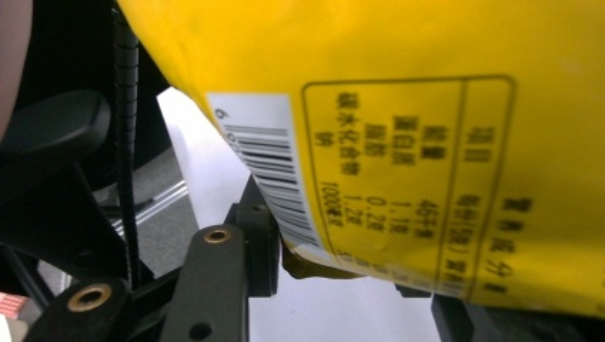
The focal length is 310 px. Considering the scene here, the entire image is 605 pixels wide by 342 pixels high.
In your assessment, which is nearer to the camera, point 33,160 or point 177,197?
point 33,160

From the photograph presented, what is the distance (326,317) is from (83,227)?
0.880 ft

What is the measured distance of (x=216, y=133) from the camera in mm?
298

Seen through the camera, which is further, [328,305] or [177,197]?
[177,197]

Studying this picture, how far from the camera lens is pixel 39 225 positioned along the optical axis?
271 mm

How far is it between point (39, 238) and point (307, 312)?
10.33 inches

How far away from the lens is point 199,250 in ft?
0.23

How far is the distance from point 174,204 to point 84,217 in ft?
3.34

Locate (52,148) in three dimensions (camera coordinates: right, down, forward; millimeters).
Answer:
(-182, -16, 224)

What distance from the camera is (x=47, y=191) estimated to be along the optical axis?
262mm

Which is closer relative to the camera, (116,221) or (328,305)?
(328,305)

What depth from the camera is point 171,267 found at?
1083 millimetres

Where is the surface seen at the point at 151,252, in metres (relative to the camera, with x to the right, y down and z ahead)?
(-0.558, 0.307, 1.149)

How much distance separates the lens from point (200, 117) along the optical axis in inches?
12.76

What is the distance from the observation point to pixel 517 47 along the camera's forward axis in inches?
1.45

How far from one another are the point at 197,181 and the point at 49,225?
0.14 metres

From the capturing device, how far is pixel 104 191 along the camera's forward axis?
1418 millimetres
